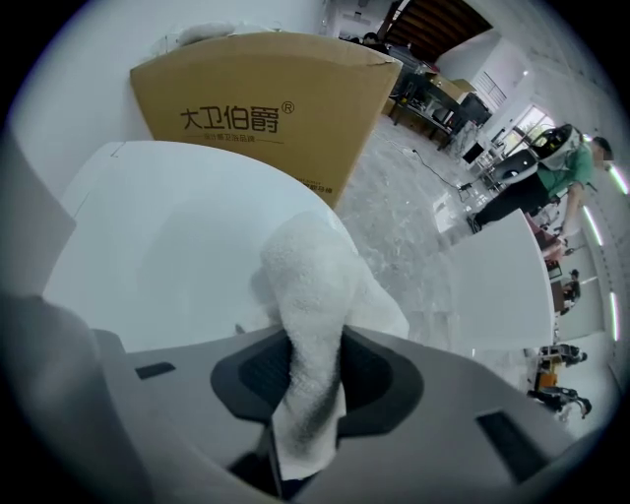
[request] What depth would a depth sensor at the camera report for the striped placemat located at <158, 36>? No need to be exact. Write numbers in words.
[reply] can't see any striped placemat
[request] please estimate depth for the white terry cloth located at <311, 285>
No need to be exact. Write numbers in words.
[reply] ten centimetres
